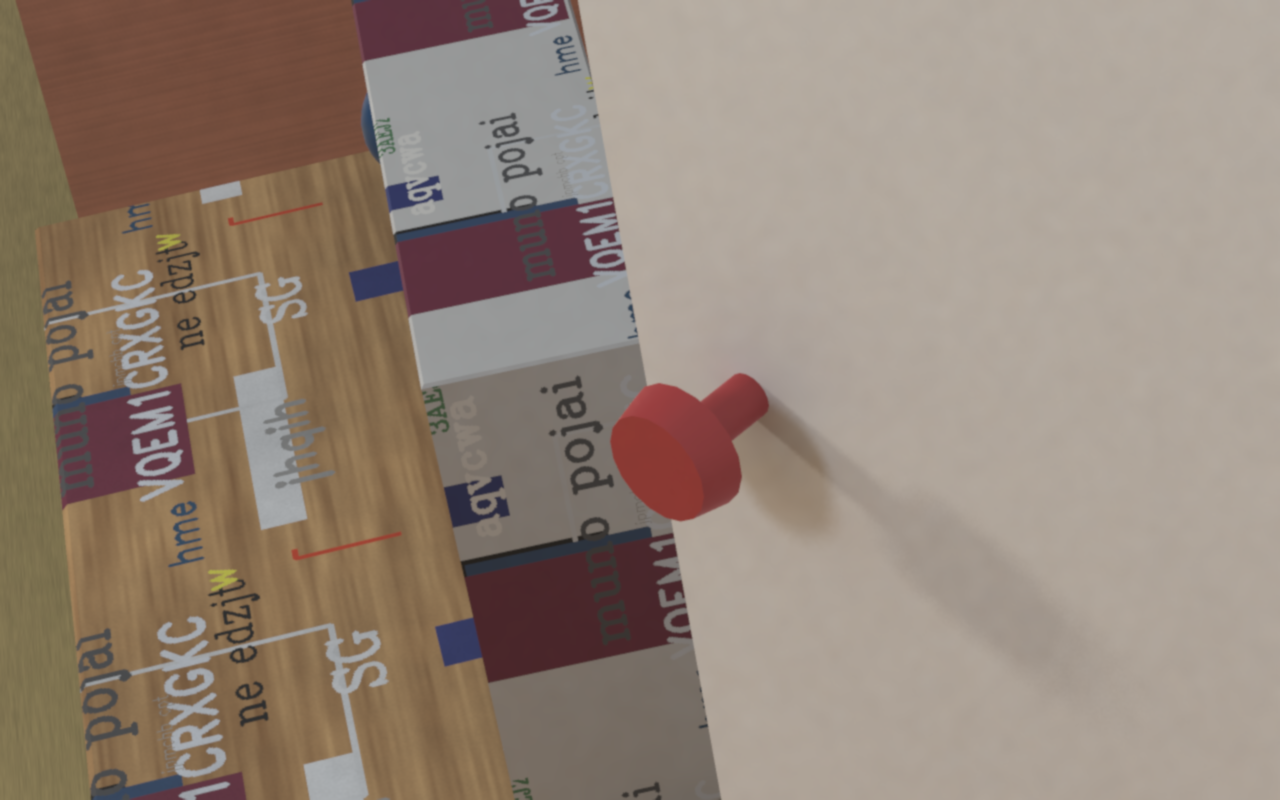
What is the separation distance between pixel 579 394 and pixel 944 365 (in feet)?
0.661

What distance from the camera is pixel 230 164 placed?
1.545 metres

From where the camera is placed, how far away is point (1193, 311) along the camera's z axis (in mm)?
568

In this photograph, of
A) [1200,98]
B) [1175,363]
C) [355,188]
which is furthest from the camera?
[355,188]

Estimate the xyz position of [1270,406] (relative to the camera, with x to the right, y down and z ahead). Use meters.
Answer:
(0.106, 0.001, 0.567)

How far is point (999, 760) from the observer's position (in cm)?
67.4

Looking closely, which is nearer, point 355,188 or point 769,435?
point 769,435

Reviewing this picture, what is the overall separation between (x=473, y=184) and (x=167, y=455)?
224 millimetres

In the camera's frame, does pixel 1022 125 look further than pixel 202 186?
No

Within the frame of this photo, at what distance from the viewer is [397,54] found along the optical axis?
36.76 inches

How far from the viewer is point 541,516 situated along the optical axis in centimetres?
82.7

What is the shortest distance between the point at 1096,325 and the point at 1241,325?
0.105 feet

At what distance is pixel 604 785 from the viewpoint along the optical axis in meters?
0.879

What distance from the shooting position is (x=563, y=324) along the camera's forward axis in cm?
81.3

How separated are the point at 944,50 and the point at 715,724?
213 millimetres

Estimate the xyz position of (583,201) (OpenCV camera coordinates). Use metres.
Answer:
(-0.014, -0.050, 0.857)

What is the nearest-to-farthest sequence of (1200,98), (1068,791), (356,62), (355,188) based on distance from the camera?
(1200,98) → (1068,791) → (355,188) → (356,62)

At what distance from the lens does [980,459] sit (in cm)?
62.8

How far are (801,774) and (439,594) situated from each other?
269mm

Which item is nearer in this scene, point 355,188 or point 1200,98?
point 1200,98

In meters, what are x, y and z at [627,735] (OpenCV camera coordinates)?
(-0.003, 0.087, 0.871)

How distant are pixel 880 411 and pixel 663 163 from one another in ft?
0.207

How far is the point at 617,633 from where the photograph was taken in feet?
2.794
